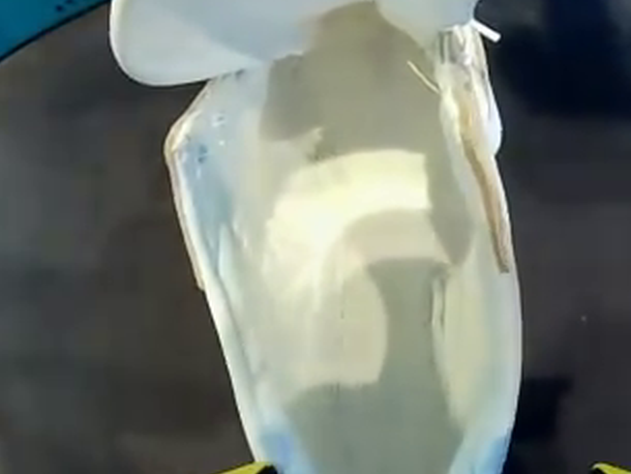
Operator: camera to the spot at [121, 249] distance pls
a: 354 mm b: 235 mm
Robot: b: 235 mm
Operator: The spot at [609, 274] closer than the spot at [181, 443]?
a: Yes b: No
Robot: a: Yes
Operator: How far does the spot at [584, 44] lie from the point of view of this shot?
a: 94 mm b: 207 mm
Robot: b: 207 mm
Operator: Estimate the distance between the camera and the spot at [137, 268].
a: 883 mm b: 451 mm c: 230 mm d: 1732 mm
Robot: c: 230 mm
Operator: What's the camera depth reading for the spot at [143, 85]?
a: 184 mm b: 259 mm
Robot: b: 259 mm
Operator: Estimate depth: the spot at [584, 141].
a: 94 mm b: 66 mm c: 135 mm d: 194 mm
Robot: d: 194 mm
